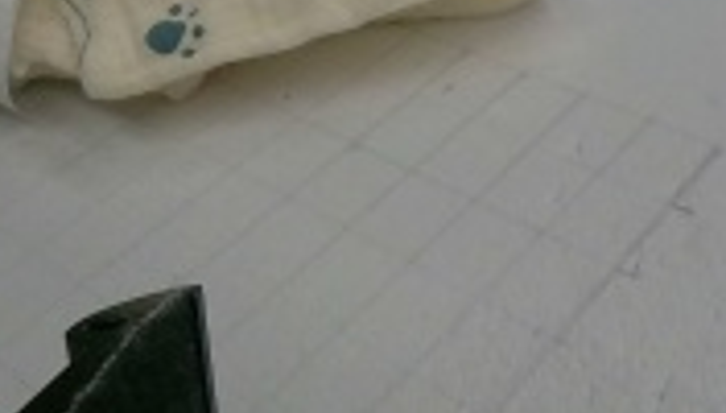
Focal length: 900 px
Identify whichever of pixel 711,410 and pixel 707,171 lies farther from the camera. pixel 707,171
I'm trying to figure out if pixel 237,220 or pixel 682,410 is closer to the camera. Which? pixel 682,410
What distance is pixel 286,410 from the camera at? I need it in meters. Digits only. 0.178
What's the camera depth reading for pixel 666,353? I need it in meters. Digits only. 0.171
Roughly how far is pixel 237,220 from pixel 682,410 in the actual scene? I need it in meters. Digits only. 0.113
